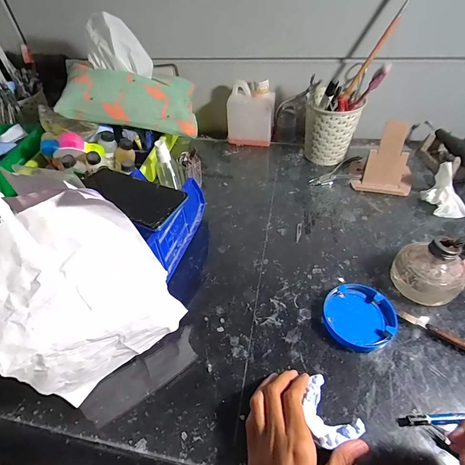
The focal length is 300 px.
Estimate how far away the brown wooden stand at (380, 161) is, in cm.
49.0
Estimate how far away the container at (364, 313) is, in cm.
35.6
